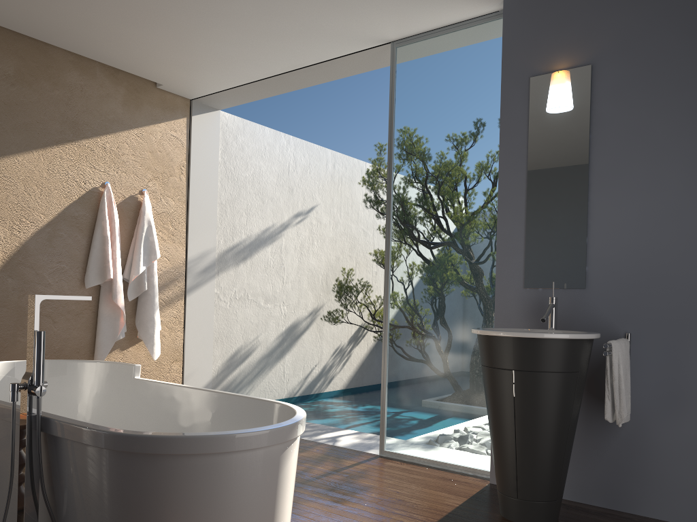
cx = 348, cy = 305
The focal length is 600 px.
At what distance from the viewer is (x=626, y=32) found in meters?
3.30

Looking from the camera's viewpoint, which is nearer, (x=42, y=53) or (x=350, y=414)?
(x=42, y=53)

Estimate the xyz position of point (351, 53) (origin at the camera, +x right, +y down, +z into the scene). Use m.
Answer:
(0.02, -1.92, 4.59)

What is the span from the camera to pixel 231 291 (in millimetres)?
6199

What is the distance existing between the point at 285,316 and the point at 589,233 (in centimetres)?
406

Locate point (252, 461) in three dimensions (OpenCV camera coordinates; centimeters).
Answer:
(-33, 55, 209)

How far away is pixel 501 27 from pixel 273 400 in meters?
2.82

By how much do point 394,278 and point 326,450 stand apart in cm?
137

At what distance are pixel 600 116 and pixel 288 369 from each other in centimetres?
448

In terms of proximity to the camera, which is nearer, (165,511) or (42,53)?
(165,511)

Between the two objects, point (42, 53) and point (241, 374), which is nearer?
point (42, 53)

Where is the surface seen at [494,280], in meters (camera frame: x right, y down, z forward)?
(0.94, -0.16, 3.86)

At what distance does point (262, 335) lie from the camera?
21.5ft

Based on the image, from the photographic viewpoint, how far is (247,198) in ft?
20.8

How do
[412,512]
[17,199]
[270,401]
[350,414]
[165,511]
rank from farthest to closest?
[350,414]
[17,199]
[412,512]
[270,401]
[165,511]

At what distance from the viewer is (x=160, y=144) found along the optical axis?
548 centimetres

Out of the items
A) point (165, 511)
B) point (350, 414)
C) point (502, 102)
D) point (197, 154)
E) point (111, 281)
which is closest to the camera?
point (165, 511)

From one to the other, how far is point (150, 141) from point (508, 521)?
4330 mm

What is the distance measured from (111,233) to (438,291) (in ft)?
9.12

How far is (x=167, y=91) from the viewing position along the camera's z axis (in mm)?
5525

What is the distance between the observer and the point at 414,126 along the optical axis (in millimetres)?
4241

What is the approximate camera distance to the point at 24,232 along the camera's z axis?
4547 millimetres

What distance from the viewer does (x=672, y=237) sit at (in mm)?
3144
